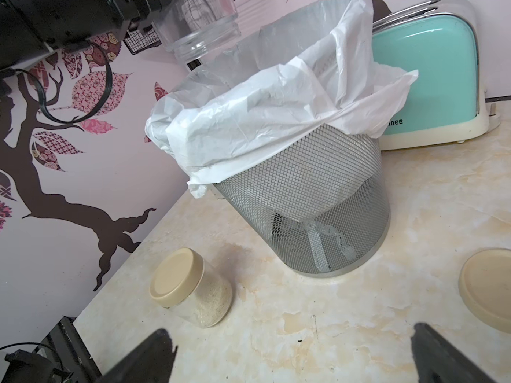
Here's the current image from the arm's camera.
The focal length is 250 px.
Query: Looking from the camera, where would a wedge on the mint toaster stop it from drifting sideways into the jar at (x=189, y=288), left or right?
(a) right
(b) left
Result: b
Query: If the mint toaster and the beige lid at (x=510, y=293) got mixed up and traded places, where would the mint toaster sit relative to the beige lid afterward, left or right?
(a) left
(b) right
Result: b
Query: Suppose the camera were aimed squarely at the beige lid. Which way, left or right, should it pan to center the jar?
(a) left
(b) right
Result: a
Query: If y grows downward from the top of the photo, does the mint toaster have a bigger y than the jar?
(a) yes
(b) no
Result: b
